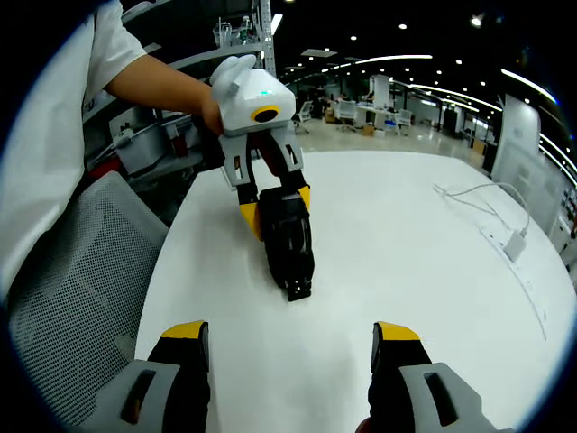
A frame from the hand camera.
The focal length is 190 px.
Q: Seen from the camera, which is farther off, the point at (314,115) or the point at (384,113)?
A: point at (314,115)
Q: I'm trying to figure out if the point at (272,71) or the point at (414,277) is closer to the camera. Which?
A: point at (414,277)
Q: How far is the point at (384,113) to the point at (147,308), in centimeters? Number only.
A: 460.7
